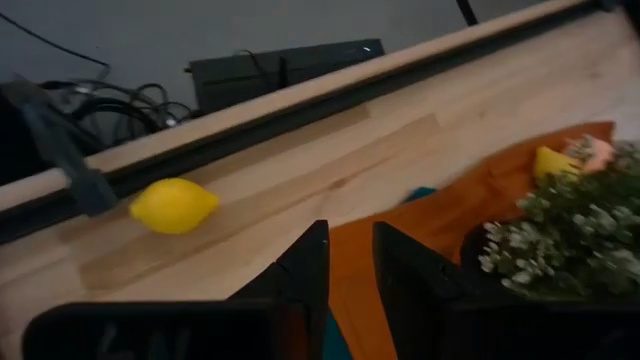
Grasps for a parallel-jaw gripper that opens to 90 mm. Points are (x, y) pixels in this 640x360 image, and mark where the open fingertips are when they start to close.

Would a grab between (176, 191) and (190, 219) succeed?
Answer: No

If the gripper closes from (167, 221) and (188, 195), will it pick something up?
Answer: No

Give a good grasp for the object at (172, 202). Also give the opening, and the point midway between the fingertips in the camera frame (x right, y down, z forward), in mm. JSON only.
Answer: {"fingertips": [[152, 244], [202, 174]], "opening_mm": 67, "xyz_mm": [-118, 20, 265]}

